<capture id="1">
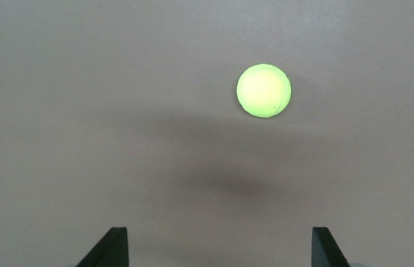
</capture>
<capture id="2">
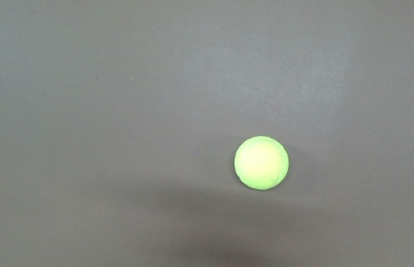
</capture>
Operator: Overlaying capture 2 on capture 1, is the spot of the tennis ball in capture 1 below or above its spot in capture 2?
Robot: above
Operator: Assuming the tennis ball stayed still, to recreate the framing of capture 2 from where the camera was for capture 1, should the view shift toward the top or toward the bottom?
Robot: toward the top
